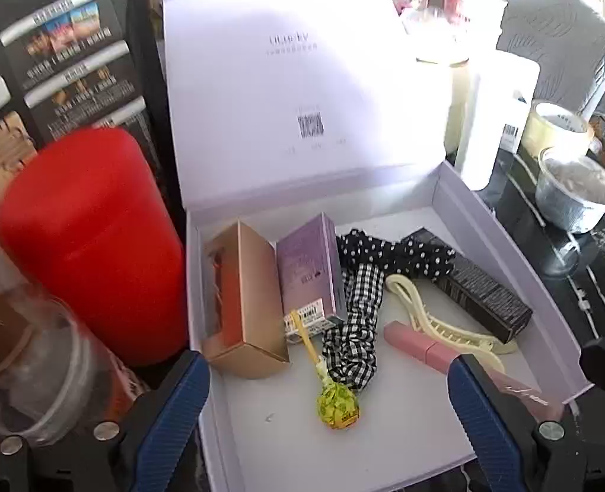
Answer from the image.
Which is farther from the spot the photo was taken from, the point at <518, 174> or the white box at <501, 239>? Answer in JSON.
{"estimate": "point at <518, 174>"}
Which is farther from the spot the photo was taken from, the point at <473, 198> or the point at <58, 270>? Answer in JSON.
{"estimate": "point at <473, 198>"}
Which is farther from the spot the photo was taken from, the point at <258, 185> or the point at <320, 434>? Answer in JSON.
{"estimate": "point at <258, 185>"}
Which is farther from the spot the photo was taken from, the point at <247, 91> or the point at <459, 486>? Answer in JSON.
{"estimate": "point at <247, 91>"}
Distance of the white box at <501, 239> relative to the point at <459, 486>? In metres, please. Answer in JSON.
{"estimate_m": 0.174}
